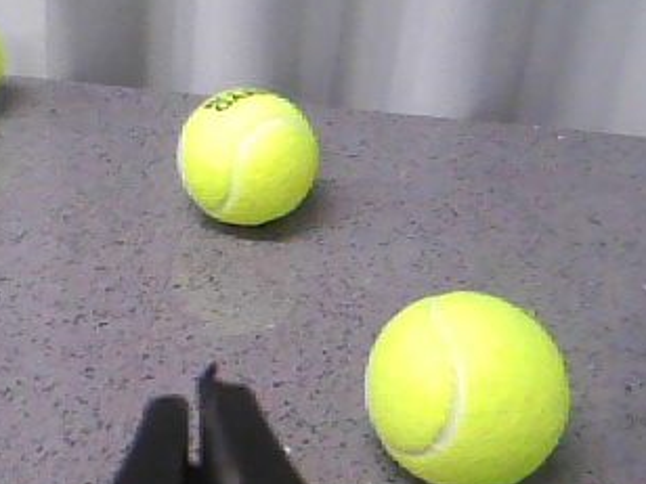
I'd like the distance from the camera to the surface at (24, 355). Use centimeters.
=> 40.4 centimeters
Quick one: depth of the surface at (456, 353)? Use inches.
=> 13.5 inches
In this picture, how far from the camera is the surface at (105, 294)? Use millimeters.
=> 445 millimeters
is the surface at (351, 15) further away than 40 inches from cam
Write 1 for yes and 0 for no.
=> 0
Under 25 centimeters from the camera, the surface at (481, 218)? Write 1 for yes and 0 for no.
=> 0
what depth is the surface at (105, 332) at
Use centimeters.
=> 42.2 centimeters
